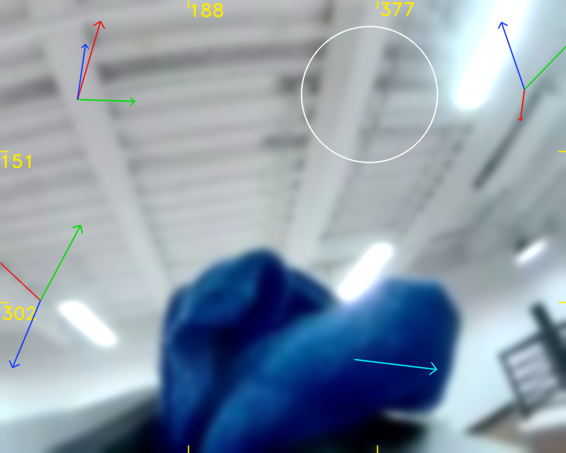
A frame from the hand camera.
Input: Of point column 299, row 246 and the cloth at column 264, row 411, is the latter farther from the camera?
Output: no
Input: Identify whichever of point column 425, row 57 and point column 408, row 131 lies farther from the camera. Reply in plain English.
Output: Comparing point column 408, row 131 and point column 425, row 57, the more distant object is point column 408, row 131.
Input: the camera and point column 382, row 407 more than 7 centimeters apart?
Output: yes
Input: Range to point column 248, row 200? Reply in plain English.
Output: The camera sees point column 248, row 200 at a depth of 278 centimeters.
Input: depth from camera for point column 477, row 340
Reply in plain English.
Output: The z-distance from the camera to point column 477, row 340 is 435 centimeters.
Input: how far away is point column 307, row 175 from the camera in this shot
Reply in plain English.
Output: Point column 307, row 175 sits 258 centimeters from the camera.
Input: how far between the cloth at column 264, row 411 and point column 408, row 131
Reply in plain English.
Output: Measured point to point, the cloth at column 264, row 411 and point column 408, row 131 are 303 centimeters apart.
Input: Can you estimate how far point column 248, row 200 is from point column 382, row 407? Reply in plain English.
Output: The distance from point column 382, row 407 to point column 248, row 200 is 272 centimeters.
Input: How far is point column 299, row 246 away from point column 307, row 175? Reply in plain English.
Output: The distance separating point column 299, row 246 and point column 307, row 175 is roughly 83 centimeters.
